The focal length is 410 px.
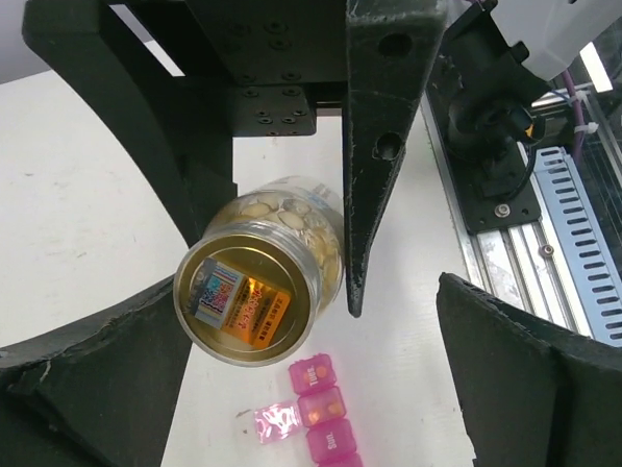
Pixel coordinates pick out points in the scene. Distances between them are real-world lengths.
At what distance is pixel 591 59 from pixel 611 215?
0.175 meters

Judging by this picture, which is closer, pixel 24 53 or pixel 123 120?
pixel 123 120

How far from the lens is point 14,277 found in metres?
0.486

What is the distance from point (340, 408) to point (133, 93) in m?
0.314

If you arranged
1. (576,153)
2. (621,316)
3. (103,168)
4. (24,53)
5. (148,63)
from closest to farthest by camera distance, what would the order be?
(148,63)
(621,316)
(576,153)
(103,168)
(24,53)

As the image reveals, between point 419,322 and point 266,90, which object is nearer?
point 266,90

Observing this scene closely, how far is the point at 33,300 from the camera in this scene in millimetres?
471

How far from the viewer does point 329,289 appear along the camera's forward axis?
0.440 ft

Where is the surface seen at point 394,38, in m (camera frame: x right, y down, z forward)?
(0.019, -0.043, 0.090)

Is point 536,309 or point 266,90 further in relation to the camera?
point 536,309

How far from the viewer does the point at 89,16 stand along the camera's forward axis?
9.7 cm

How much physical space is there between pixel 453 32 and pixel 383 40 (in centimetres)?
26.0

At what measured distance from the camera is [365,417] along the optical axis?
0.364 meters

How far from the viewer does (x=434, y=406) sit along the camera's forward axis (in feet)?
1.166

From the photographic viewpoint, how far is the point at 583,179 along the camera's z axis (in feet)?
1.281

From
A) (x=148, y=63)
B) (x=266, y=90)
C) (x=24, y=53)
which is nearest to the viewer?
(x=148, y=63)

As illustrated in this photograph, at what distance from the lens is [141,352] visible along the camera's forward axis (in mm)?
103

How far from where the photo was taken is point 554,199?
1.281ft

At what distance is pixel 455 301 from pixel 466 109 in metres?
0.229

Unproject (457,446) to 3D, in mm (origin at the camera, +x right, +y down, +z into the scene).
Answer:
(125, 181, 343)

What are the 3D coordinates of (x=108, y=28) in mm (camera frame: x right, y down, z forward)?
(-50, -51, 101)

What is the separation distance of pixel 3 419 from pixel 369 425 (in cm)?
34.8

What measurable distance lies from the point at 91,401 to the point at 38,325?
0.467m
